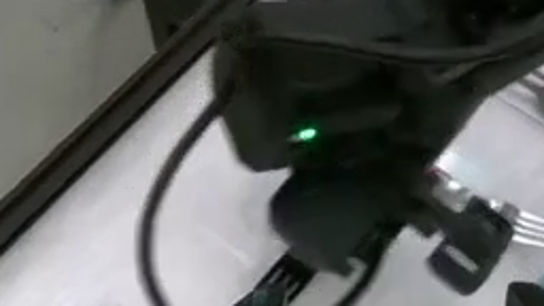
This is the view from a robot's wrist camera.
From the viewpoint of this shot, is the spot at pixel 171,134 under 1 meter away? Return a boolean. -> true
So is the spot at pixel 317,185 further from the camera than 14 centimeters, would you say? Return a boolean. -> true
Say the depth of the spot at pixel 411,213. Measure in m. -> 0.365 meters
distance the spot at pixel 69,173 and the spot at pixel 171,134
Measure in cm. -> 7.4 centimeters
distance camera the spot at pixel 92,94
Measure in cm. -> 148.0 centimeters
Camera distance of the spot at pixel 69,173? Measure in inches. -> 18.9 inches
